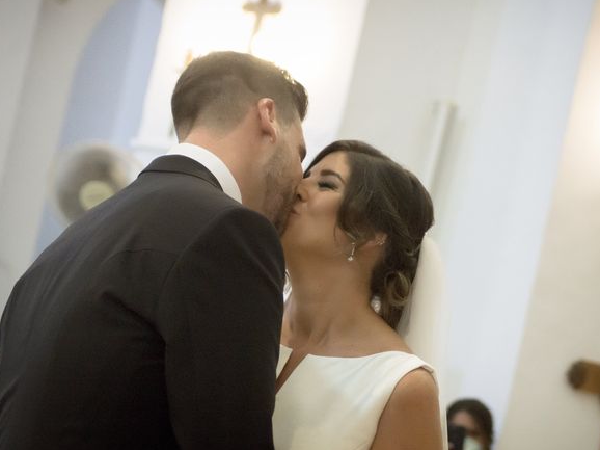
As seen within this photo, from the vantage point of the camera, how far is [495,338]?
4.72m

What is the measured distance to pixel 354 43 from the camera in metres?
4.37

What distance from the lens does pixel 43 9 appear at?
4.81 m

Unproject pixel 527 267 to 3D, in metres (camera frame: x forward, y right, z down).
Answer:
(4.60, 1.24, 0.23)

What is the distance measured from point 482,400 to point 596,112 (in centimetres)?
168

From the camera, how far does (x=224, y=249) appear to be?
161cm

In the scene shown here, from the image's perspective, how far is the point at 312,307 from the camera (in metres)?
2.51

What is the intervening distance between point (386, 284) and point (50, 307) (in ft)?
3.73

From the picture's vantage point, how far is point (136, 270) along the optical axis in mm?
1628

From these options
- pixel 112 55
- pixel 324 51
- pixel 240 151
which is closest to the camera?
pixel 240 151

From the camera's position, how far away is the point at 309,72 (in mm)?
4151

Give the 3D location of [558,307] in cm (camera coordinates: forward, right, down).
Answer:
(457, 140, 44)

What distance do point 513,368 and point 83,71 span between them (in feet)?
12.6

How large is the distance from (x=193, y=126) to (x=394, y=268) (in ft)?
2.67

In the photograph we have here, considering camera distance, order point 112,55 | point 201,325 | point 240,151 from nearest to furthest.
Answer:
point 201,325 < point 240,151 < point 112,55

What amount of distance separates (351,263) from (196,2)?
2.25 m

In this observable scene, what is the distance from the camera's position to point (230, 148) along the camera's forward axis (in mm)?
2022

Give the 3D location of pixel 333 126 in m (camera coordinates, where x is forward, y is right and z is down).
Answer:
(4.38, 0.17, -0.51)

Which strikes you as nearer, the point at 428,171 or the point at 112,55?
the point at 428,171

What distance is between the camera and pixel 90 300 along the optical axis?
1631 millimetres

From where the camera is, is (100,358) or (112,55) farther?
(112,55)

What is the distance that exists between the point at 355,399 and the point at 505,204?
9.51ft

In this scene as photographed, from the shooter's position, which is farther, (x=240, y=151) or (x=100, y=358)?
(x=240, y=151)
